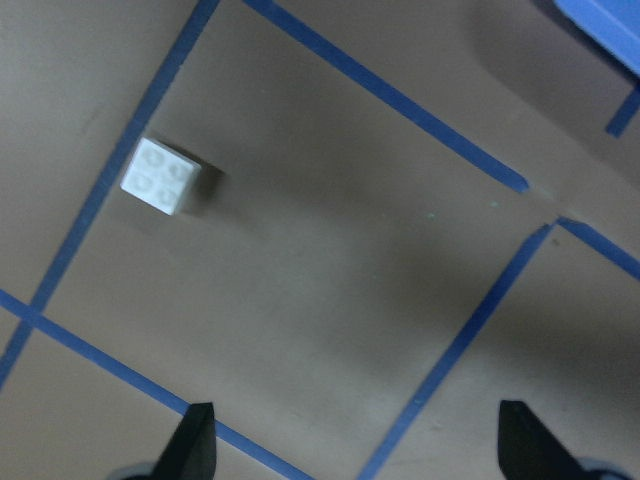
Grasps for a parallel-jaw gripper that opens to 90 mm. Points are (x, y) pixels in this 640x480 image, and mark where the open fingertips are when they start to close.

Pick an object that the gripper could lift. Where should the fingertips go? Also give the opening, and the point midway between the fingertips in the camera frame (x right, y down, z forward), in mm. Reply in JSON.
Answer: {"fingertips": [[120, 153], [206, 199]], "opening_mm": 58, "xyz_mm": [-97, -38, 279]}

